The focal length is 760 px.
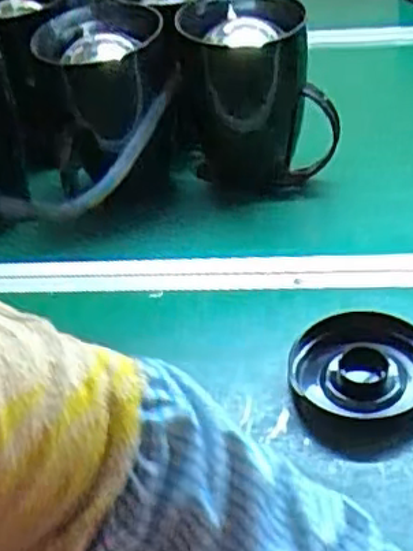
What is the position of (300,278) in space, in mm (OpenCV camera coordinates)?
(92, 3, 748)

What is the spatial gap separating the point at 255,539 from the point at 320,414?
27.4 centimetres

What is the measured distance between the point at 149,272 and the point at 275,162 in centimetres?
23.0

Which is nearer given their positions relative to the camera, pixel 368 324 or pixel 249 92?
pixel 368 324

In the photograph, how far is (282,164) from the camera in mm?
917

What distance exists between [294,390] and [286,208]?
0.32 metres

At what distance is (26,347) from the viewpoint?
31.5 cm

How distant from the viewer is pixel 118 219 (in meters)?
0.96

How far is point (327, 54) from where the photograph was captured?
1162 mm

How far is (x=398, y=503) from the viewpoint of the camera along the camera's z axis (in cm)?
54.9

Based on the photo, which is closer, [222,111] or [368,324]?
[368,324]

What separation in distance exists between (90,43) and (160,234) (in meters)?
0.24

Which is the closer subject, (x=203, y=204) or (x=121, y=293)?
(x=121, y=293)

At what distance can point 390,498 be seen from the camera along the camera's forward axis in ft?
1.81

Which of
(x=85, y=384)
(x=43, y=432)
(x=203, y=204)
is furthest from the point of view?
(x=203, y=204)

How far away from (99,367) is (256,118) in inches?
22.10

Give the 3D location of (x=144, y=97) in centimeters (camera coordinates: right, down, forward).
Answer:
(-6.3, -18.1, 81.2)

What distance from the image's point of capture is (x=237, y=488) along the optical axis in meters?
0.34

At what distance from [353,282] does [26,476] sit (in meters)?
0.50

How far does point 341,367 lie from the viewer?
64.3 cm

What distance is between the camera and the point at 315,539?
341 mm

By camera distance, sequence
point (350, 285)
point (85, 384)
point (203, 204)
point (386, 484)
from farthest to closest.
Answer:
point (203, 204) → point (350, 285) → point (386, 484) → point (85, 384)

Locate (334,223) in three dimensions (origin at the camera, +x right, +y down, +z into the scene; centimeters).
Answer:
(14.7, -5.9, 87.8)
